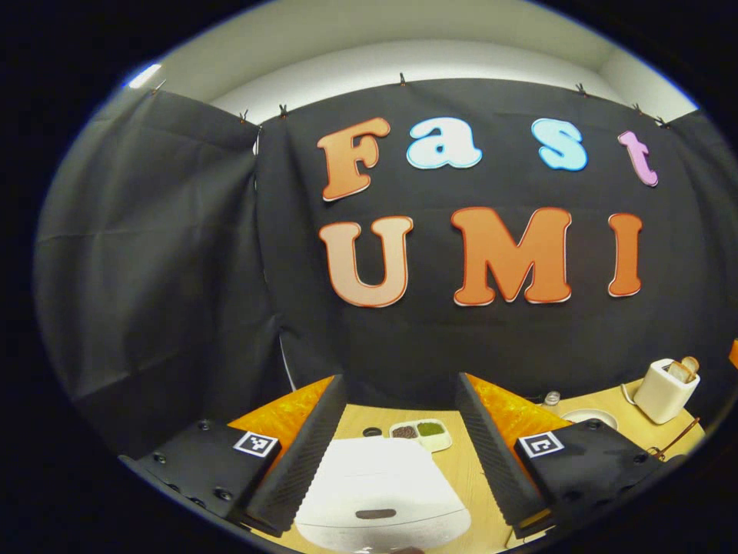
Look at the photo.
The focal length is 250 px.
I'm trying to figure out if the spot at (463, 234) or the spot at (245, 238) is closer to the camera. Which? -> The spot at (463, 234)
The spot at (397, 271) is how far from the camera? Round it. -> 78 cm
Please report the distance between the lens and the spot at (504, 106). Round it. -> 59 cm
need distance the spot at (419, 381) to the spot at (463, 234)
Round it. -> 58 cm
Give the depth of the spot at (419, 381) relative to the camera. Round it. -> 78 cm
